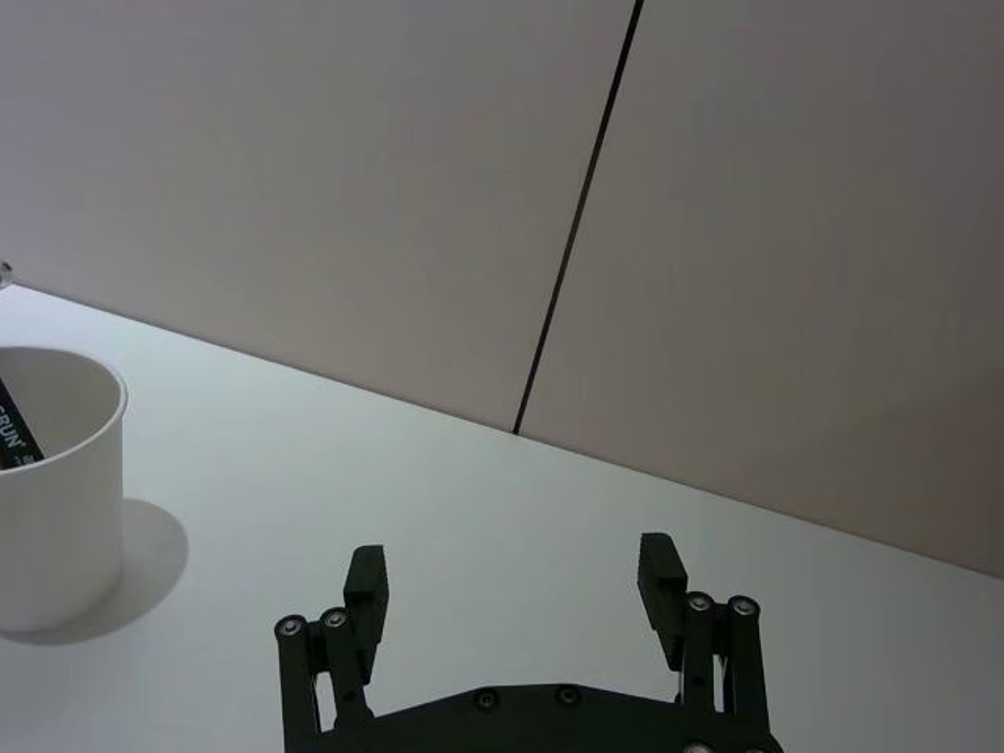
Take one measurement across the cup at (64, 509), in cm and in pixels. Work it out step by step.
Actual size ≈ 13.1 cm
Edges: (64, 350), (64, 623)
Size in the image = 623 - 350 = 273 px
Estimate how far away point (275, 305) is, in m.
0.47
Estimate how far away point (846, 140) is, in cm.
33.8
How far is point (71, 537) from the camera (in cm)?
26.5
